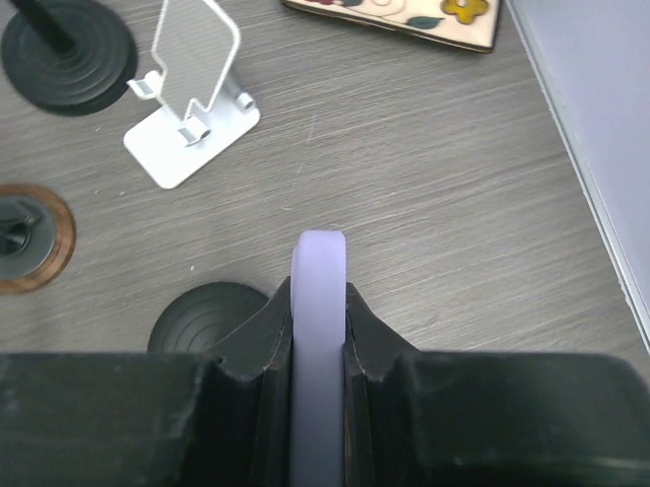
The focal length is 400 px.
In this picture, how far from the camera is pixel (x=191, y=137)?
30.1 cm
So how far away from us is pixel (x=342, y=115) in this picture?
37.0 cm
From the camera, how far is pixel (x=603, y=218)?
37.6 cm
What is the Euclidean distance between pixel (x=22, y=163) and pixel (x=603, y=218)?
53.0 cm
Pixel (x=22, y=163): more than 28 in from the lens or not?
No
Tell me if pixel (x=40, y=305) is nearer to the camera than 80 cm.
Yes
